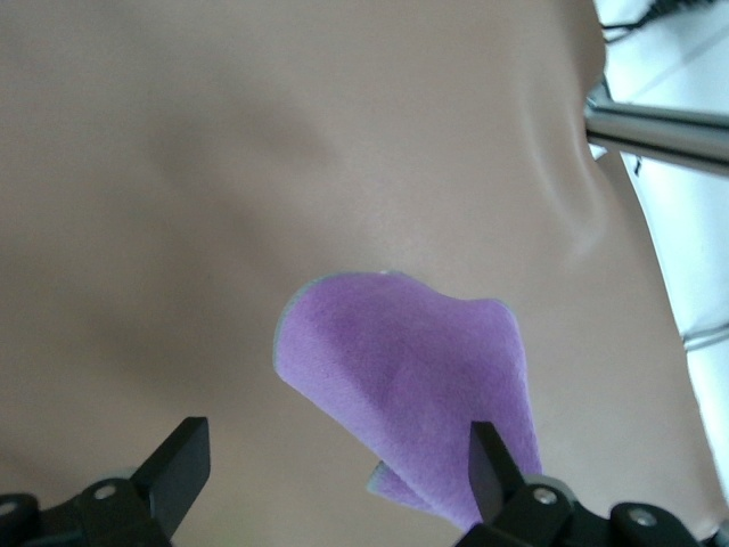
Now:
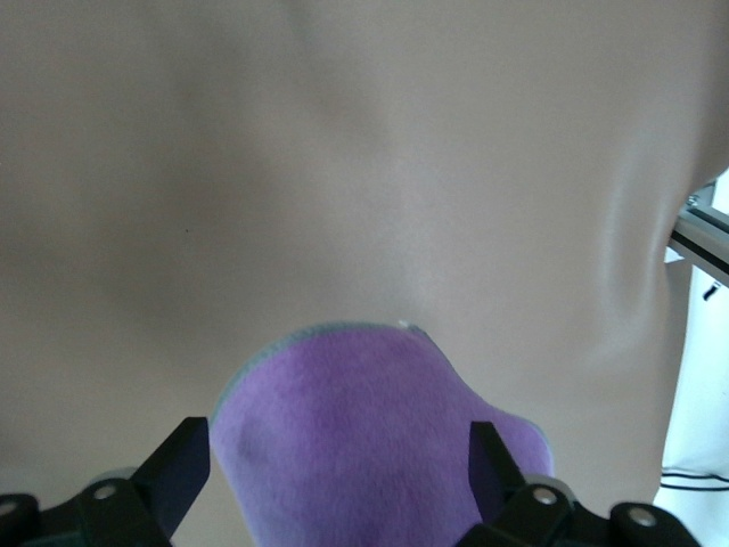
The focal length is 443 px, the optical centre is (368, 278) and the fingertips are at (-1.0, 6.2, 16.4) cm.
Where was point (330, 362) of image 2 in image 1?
[334, 293]
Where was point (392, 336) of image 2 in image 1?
[375, 276]
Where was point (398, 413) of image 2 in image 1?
[390, 312]
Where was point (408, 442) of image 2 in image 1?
[401, 324]
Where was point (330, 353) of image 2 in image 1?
[333, 289]
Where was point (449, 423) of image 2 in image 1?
[430, 312]
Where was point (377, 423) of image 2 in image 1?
[377, 318]
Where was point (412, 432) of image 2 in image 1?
[403, 320]
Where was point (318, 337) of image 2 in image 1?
[322, 283]
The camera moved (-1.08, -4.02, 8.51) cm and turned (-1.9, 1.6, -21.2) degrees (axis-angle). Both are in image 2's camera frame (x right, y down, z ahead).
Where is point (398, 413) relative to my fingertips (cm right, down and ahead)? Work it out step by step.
Same point in image 1: (390, 312)
Lens distortion: small
With the camera's turn undone = (390, 312) rotated by (1.9, -1.6, 21.2) degrees = (367, 301)
Parallax in y = 301 - 413 = -112 px
Pixels from centre = 301 - 278 = 23 px
Depth = (focal length × move down - pixels from centre × move ahead) / parallax = (443 × (-4.02) - 23 × 8.51) / (-112) = (-1780.86 - 195.73) / (-112) = -1976.59 / (-112) = 17.6 cm
Right of the camera = (x - centre x) × depth / focal length = (398 - 368) × 17.6 / 443 = 1.2 cm
Down from the camera = (y - centre y) × depth / focal length = (413 - 278) × 17.6 / 443 = 5.4 cm
Offset = (right, down, depth) - fingertips = (1.2, 5.4, 17.6) - (-1.0, 6.2, 16.4) = (2.2, -0.8, 1.2) cm
Would closing now pinch that exact spot? maybe
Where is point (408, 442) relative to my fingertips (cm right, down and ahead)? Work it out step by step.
Same point in image 1: (401, 324)
Lens distortion: small
With the camera's turn undone = (401, 324) rotated by (1.9, -1.6, 21.2) degrees = (373, 316)
Parallax in y = 316 - 442 = -126 px
Pixels from centre = 316 - 278 = 38 px
Depth = (focal length × move down - pixels from centre × move ahead) / parallax = (443 × (-4.02) - 38 × 8.51) / (-126) = (-1780.86 - 323.38) / (-126) = -2104.24 / (-126) = 16.7 cm
Right of the camera = (x - centre x) × depth / focal length = (408 - 368) × 16.7 / 443 = 1.5 cm
Down from the camera = (y - centre y) × depth / focal length = (442 - 278) × 16.7 / 443 = 6.2 cm
Offset = (right, down, depth) - fingertips = (1.5, 6.2, 16.7) - (-1.0, 6.2, 16.4) = (2.5, 0.0, 0.3) cm
Would closing now pinch that exact spot? maybe
